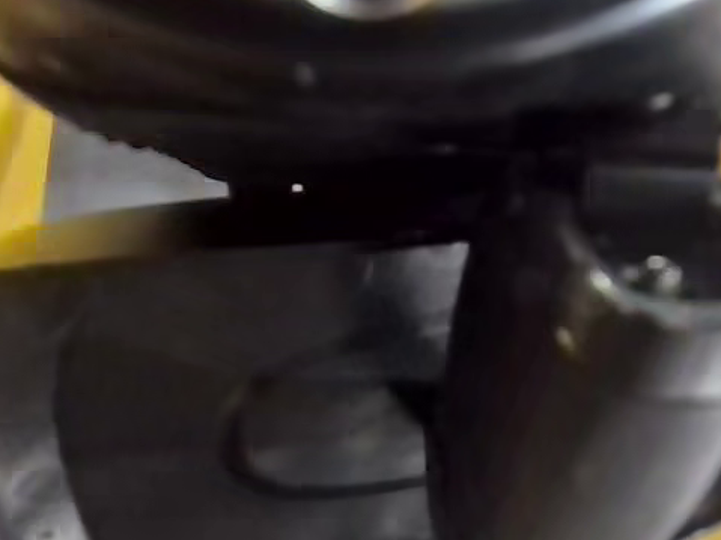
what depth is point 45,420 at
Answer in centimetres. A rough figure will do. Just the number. 6
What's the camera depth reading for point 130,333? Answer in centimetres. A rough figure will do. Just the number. 6
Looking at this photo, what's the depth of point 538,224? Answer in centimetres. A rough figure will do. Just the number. 4
